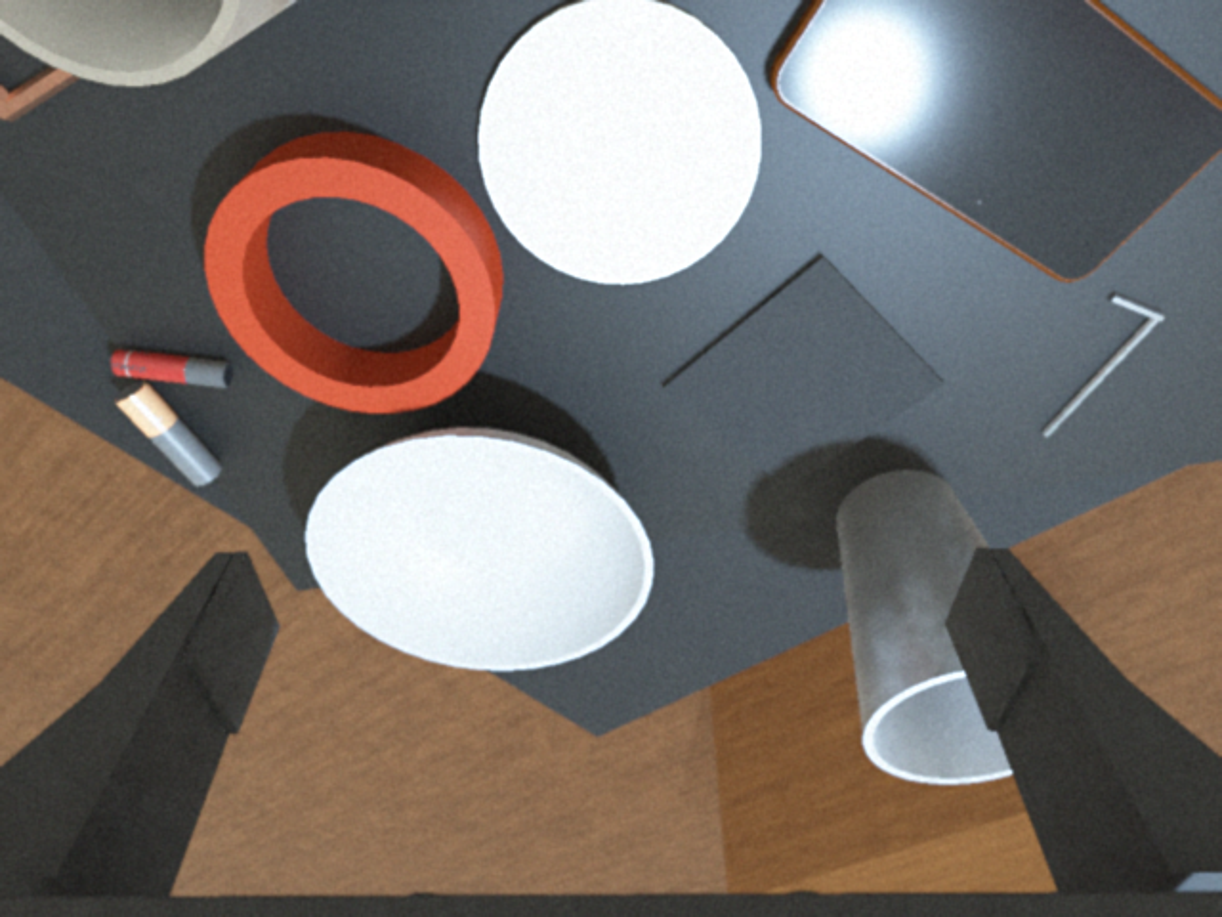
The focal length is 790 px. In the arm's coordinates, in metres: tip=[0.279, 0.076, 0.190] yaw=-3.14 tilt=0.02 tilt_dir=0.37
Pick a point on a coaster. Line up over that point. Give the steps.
Coaster: at (619, 140)
Going straight down, the gripper lands at: (622, 153)
Offset right in the image ~ -0.001 m
Offset up in the image ~ 0.004 m
Image right, in the arm's axes = (cos(yaw), sin(yaw)) = (cos(-3.14), sin(-3.14)) = (-1.000, -0.002)
Image up, in the arm's axes = (-sin(yaw), cos(yaw)) = (0.002, -1.000)
Move = offset right * image right + offset up * image up = -0.001 * (-1.000, -0.002) + 0.004 * (0.002, -1.000) = (0.001, -0.004) m
Target = tip + move = (0.279, 0.076) + (0.001, -0.004) = (0.280, 0.072) m
Distance to move = sqrt(0.001**2 + (-0.004)**2) = 0.004 m
Lined up before moving (within 0.02 m)? 0.004 < 0.02, so yes
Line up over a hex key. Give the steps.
Hex key: at (1114, 360)
Going straight down, the gripper lands at: (622, 153)
Offset right in the image ~ 0.198 m
Offset up in the image ~ -0.081 m
Image right, in the arm's axes = (cos(yaw), sin(yaw)) = (cos(-3.14), sin(-3.14)) = (-1.000, -0.002)
Image up, in the arm's axes = (-sin(yaw), cos(yaw)) = (0.002, -1.000)
Move = offset right * image right + offset up * image up = 0.198 * (-1.000, -0.002) + (-0.081) * (0.002, -1.000) = (-0.198, 0.081) m
Target = tip + move = (0.279, 0.076) + (-0.198, 0.081) = (0.081, 0.157) m
Distance to move = sqrt((-0.198)**2 + 0.081**2) = 0.214 m
Lined up before moving (within 0.02 m)? 0.214 >= 0.02, so no
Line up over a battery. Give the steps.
Battery: at (172, 367)
Going straight down, the gripper lands at: (622, 153)
Offset right in the image ~ -0.181 m
Offset up in the image ~ -0.086 m
Image right, in the arm's axes = (cos(yaw), sin(yaw)) = (cos(-3.14), sin(-3.14)) = (-1.000, -0.002)
Image up, in the arm's axes = (-sin(yaw), cos(yaw)) = (0.002, -1.000)
Move = offset right * image right + offset up * image up = -0.181 * (-1.000, -0.002) + (-0.086) * (0.002, -1.000) = (0.181, 0.086) m
Target = tip + move = (0.279, 0.076) + (0.181, 0.086) = (0.460, 0.162) m
Distance to move = sqrt(0.181**2 + 0.086**2) = 0.200 m
Lined up before moving (within 0.02 m)? 0.200 >= 0.02, so no
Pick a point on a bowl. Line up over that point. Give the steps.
Bowl: at (480, 549)
Going straight down, the gripper lands at: (622, 153)
Offset right in the image ~ -0.069 m
Offset up in the image ~ -0.196 m
Image right, in the arm's axes = (cos(yaw), sin(yaw)) = (cos(-3.14), sin(-3.14)) = (-1.000, -0.002)
Image up, in the arm's axes = (-sin(yaw), cos(yaw)) = (0.002, -1.000)
Move = offset right * image right + offset up * image up = -0.069 * (-1.000, -0.002) + (-0.196) * (0.002, -1.000) = (0.069, 0.196) m
Target = tip + move = (0.279, 0.076) + (0.069, 0.196) = (0.348, 0.272) m
Distance to move = sqrt(0.069**2 + 0.196**2) = 0.208 m
Lined up before moving (within 0.02 m)? 0.208 >= 0.02, so no
